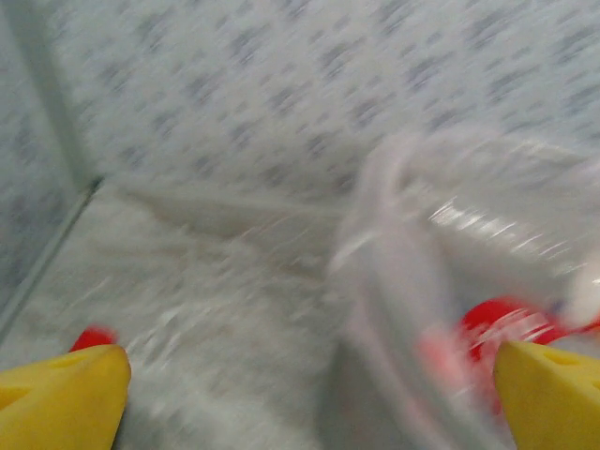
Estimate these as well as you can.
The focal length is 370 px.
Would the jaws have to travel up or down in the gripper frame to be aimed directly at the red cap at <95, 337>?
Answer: Shift down.
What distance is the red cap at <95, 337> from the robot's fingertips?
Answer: I estimate 385 millimeters.
